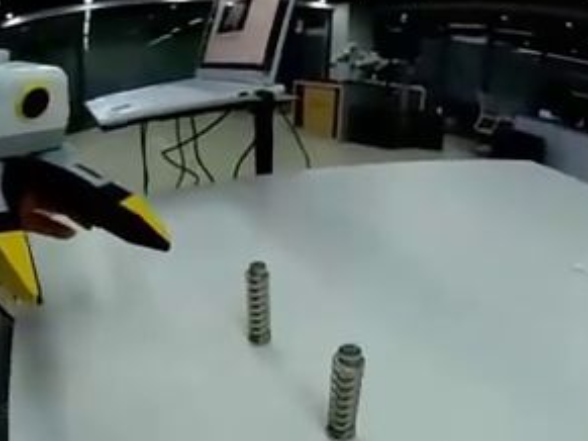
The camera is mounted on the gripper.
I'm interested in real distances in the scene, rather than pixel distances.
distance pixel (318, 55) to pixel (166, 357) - 578.0 centimeters
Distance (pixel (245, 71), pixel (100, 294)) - 43.8 centimeters
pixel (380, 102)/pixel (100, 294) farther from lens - pixel (380, 102)
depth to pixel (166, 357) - 27.5 centimeters
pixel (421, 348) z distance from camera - 28.8 centimeters
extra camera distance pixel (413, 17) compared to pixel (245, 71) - 428.0 centimeters
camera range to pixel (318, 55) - 553.7 centimeters
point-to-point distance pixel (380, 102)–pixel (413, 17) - 149.3 centimeters
